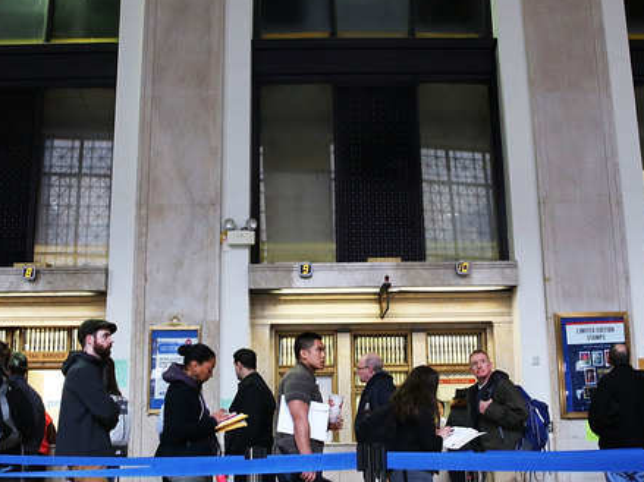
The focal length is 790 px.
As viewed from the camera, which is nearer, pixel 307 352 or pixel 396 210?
pixel 307 352

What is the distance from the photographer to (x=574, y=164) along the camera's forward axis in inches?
356

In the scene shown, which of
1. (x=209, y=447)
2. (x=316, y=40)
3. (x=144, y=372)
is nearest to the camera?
(x=209, y=447)

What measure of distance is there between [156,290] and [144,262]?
34cm

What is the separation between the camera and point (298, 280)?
28.6 feet

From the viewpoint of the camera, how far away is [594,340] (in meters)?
8.38

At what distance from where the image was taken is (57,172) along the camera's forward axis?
31.2 ft

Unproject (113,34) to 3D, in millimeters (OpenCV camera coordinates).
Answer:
(-2608, -2579, 10050)

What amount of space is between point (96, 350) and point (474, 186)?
5.69 m

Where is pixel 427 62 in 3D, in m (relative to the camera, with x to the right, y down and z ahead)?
(1.30, -2.20, 9.86)

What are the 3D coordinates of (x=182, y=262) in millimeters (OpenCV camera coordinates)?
(-1524, 245, 8607)

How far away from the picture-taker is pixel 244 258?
866 centimetres

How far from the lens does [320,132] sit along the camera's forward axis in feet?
32.0

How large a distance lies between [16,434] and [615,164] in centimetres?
693

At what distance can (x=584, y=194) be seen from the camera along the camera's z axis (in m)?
8.94

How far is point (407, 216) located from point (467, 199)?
2.59ft

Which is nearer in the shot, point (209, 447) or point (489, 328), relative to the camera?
point (209, 447)

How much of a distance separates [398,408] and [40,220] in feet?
19.1

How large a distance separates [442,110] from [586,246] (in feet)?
8.11

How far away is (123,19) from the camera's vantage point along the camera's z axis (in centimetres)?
965

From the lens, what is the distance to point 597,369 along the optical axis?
8.27 metres

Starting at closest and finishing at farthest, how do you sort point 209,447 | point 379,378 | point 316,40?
point 209,447, point 379,378, point 316,40

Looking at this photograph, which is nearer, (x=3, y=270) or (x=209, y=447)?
(x=209, y=447)
